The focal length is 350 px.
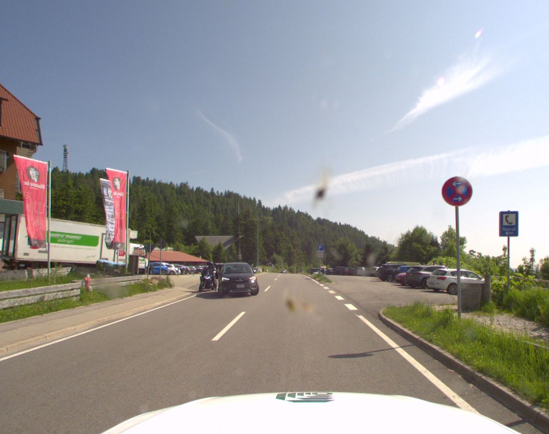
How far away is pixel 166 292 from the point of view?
60.5ft

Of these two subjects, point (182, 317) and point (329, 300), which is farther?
point (329, 300)

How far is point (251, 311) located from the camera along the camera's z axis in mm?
10801

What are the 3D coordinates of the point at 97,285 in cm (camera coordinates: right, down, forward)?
(-801, 314, 1625)

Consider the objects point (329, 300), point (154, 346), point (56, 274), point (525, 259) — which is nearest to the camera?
point (154, 346)

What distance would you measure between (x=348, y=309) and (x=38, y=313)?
916 cm

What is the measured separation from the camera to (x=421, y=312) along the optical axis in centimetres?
739

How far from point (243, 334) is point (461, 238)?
54.0 metres

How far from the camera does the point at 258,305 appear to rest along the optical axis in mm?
12174

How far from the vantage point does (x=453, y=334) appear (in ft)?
17.7

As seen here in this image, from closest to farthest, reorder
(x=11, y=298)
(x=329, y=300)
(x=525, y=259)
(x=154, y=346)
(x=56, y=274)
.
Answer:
(x=154, y=346), (x=11, y=298), (x=329, y=300), (x=56, y=274), (x=525, y=259)

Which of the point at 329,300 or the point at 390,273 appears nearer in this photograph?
the point at 329,300

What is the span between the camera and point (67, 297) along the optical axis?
12.1 meters

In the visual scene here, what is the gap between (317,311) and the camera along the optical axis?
10.3 m

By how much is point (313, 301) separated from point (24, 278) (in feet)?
43.4

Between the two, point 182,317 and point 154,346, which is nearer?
point 154,346

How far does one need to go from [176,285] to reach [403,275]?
53.1 ft

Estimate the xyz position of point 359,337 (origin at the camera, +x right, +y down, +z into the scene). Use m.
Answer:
(1.71, 2.37, 6.58)

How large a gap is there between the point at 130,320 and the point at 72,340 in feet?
8.52

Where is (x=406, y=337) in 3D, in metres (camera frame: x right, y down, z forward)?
(2.61, 2.35, 6.45)

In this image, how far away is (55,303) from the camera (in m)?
11.3

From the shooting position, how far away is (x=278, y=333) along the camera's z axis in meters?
7.21

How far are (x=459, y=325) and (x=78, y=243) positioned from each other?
2379 cm
